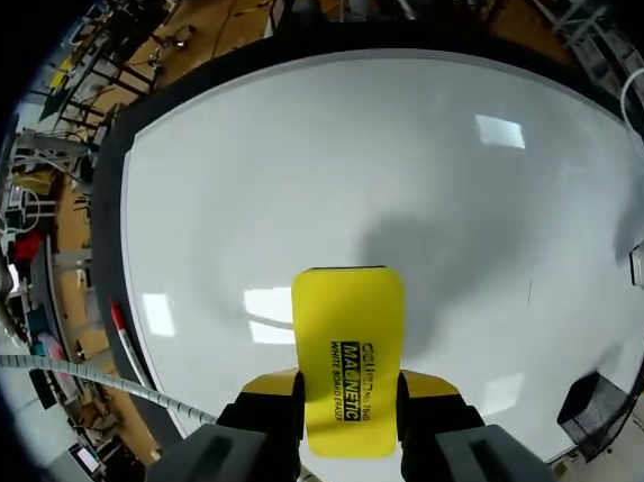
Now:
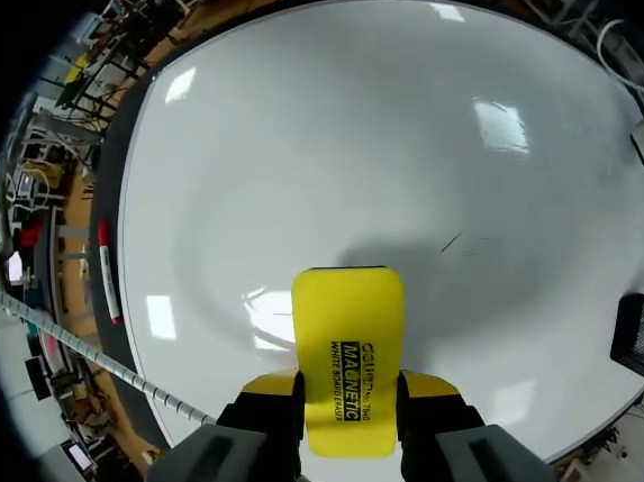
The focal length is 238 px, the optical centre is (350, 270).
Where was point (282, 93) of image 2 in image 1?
[274, 236]
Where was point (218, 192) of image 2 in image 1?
[233, 332]
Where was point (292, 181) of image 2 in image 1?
hidden
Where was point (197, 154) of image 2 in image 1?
[201, 286]
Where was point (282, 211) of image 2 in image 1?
[294, 360]
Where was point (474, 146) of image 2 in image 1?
[458, 306]
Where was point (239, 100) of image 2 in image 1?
[230, 232]
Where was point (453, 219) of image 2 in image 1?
[426, 369]
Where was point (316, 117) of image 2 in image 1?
hidden
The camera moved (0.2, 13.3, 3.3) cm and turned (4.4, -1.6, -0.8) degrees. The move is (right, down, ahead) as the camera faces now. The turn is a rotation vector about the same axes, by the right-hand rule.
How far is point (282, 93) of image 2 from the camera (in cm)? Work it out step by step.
In image 1: (274, 236)
Lens distortion: too large to triangulate
Depth: about 15.1 cm
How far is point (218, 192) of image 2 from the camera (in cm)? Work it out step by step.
In image 1: (233, 332)
Lens distortion: too large to triangulate
Depth: about 16.1 cm
